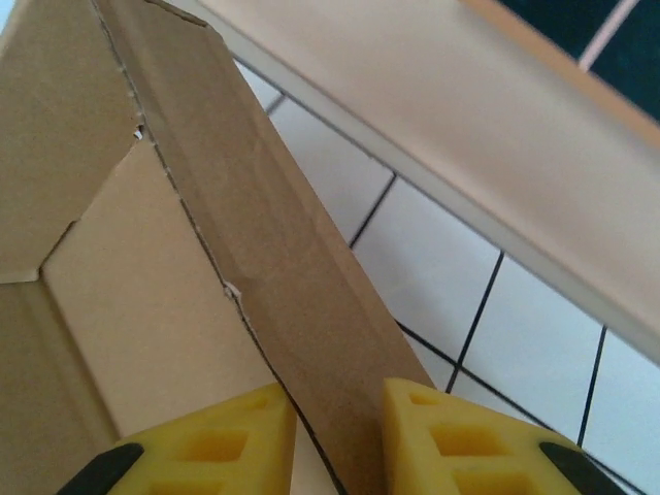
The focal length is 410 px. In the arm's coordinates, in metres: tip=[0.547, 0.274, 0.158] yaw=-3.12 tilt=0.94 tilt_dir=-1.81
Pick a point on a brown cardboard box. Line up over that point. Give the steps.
Brown cardboard box: pixel (108, 348)
Where the gripper would land: (338, 402)
Offset right in the image ≈ -0.070 m
Offset up in the image ≈ 0.031 m
Image right, in the arm's axes = (cos(yaw), sin(yaw)) = (cos(-3.12), sin(-3.12)) = (-1.000, -0.022)
Image up, in the arm's axes = (-sin(yaw), cos(yaw)) = (0.022, -1.000)
Move = offset right * image right + offset up * image up = -0.070 * (-1.000, -0.022) + 0.031 * (0.022, -1.000) = (0.071, -0.029) m
Target = tip + move = (0.547, 0.274) + (0.071, -0.029) = (0.618, 0.245) m
Distance to move = sqrt(0.071^2 + (-0.029)^2) = 0.077 m
Lined up before the move (within 0.02 m)? 0.077 >= 0.02, so no
